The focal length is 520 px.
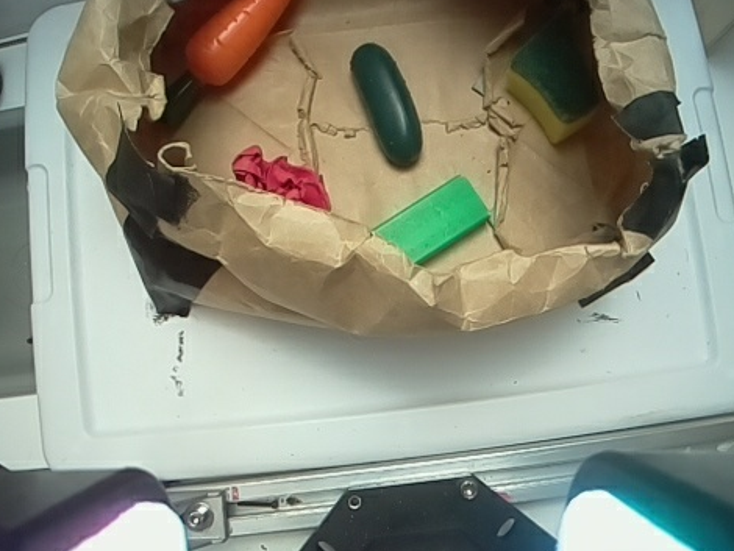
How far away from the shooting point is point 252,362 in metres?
0.291

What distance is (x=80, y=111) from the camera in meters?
0.208

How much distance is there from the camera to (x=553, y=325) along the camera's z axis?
291 millimetres

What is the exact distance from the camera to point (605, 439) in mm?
280

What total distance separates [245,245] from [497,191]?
16.6cm

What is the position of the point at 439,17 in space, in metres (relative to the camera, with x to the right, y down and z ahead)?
(0.044, -0.155, 0.318)

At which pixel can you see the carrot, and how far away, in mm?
(247, 17), 289 mm

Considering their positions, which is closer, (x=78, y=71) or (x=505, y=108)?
(x=78, y=71)

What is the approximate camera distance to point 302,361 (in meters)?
0.291

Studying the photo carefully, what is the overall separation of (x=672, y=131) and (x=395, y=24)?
0.180 metres

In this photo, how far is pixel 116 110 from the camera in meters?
0.206

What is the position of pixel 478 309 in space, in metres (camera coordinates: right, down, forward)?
(0.042, 0.013, 0.196)

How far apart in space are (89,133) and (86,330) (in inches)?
5.48

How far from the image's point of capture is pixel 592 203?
0.979ft

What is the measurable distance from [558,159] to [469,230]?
0.228ft

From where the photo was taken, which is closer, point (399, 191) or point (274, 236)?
point (274, 236)

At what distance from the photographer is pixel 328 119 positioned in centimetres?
30.9

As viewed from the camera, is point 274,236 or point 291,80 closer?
point 274,236
